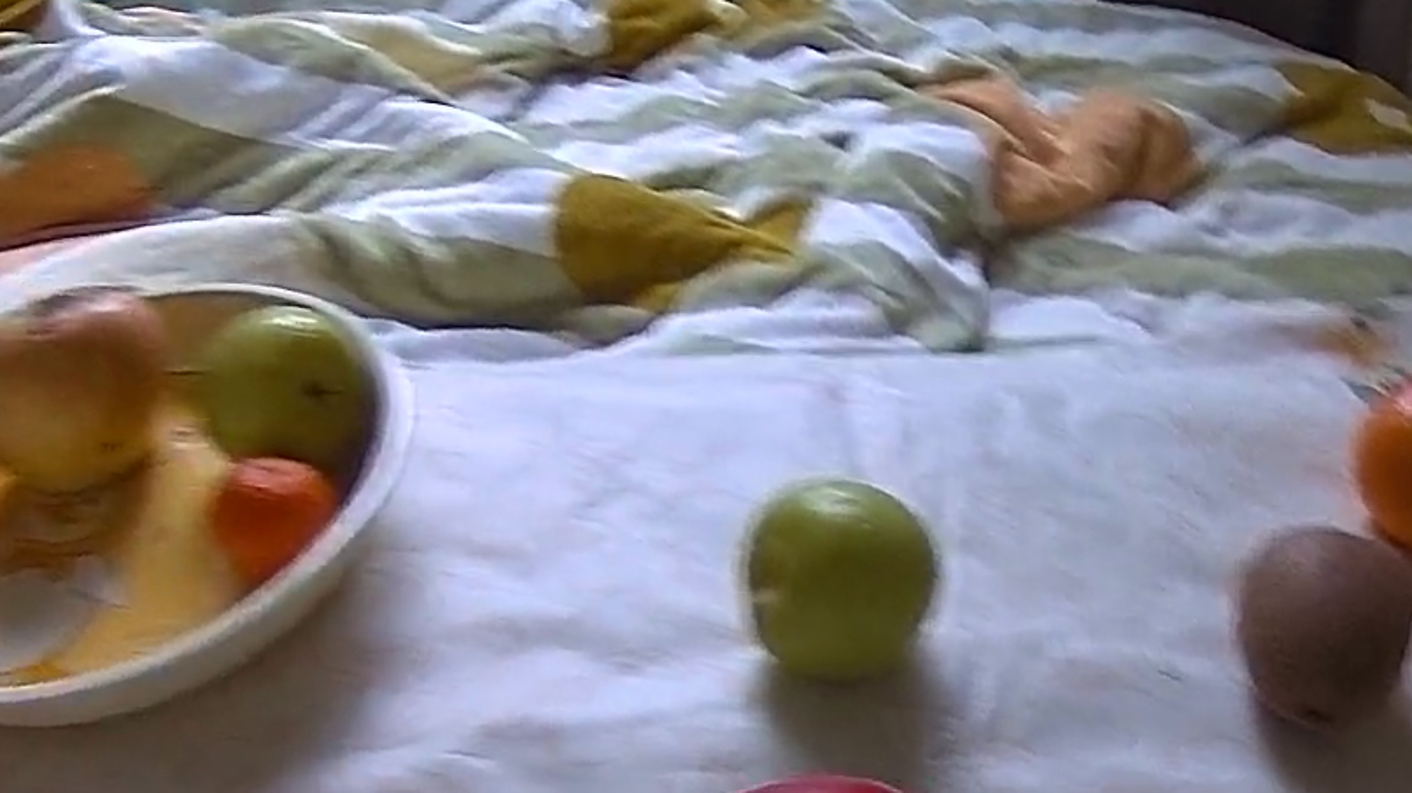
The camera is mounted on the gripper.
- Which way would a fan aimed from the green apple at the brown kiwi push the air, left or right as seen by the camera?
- Right.
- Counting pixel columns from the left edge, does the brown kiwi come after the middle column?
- Yes.
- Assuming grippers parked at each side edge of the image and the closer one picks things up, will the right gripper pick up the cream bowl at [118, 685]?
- No.
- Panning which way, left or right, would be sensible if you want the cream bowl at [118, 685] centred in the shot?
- Left.
